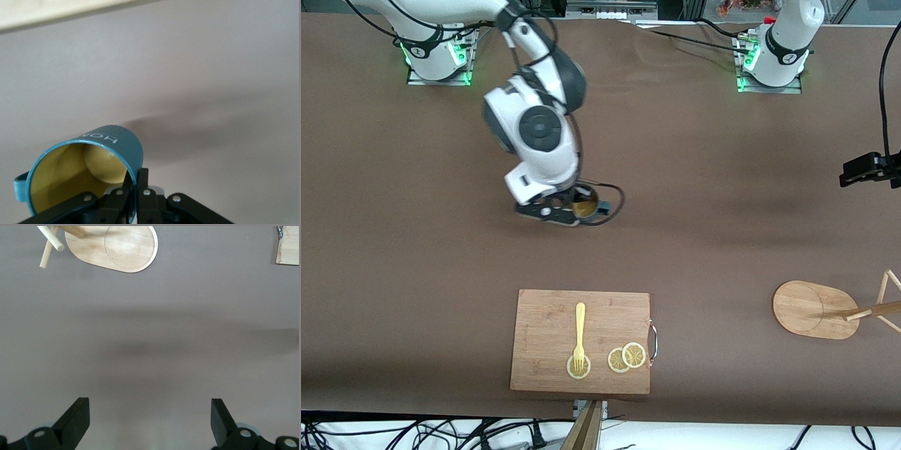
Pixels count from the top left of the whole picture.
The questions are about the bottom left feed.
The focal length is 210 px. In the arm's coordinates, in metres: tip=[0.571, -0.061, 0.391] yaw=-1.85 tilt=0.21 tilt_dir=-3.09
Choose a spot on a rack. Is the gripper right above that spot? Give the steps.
Rack: at (112, 242)
Where the gripper would land: (149, 306)
Offset right in the image ≈ -0.085 m
Offset up in the image ≈ 0.158 m
Image right, in the arm's axes = (cos(yaw), sin(yaw)) = (cos(-1.85), sin(-1.85)) = (-0.276, -0.961)
Image up, in the arm's axes = (-sin(yaw), cos(yaw)) = (0.961, -0.276)
Move = offset right * image right + offset up * image up = -0.085 * (-0.276, -0.961) + 0.158 * (0.961, -0.276) = (0.175, 0.038) m
Target = tip + move = (0.571, -0.061) + (0.175, 0.038) = (0.746, -0.023) m
Length of the move = sqrt(0.175^2 + 0.038^2) = 0.179 m
Lined up (within 0.02 m)? 0.179 >= 0.02, so no
